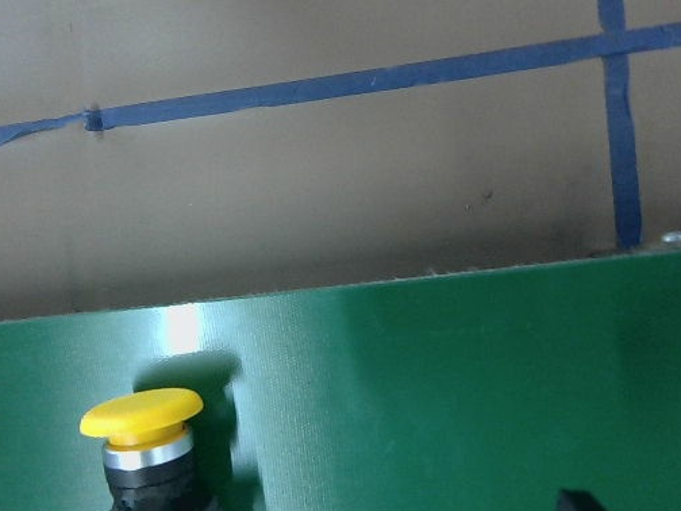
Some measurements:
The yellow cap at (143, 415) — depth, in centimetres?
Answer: ~20.2 centimetres
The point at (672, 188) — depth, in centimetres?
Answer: ~26.2 centimetres
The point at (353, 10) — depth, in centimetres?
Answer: ~28.5 centimetres
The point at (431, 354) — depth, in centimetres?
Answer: ~20.7 centimetres
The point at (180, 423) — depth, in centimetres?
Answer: ~21.2 centimetres
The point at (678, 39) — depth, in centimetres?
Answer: ~26.3 centimetres
